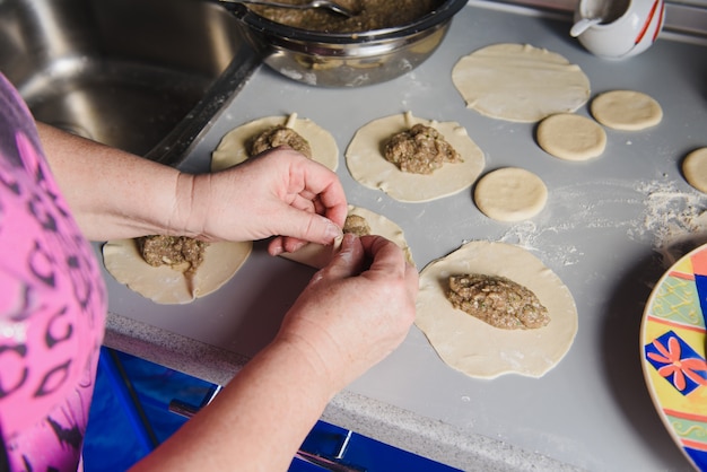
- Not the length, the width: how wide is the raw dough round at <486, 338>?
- 0.126 meters
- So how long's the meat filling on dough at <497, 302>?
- 0.081 meters
